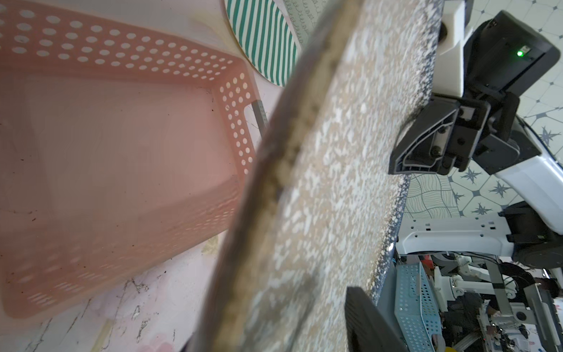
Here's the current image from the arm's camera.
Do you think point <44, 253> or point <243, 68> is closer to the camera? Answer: point <44, 253>
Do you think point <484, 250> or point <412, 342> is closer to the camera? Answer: point <484, 250>
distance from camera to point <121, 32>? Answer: 24.0 cm
